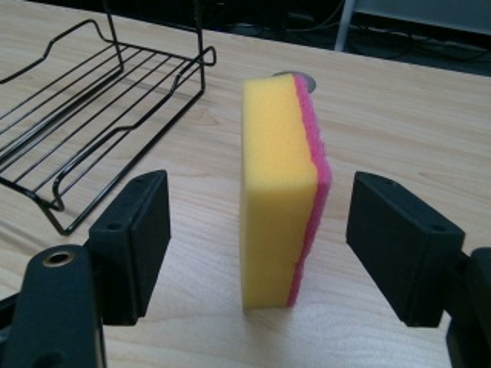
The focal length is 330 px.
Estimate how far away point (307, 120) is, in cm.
13.7
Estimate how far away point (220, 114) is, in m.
0.318
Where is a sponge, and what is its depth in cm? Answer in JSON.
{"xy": [286, 169], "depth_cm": 12.0}
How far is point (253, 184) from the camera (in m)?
0.119
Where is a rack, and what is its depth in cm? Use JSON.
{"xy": [74, 117], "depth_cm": 32.3}
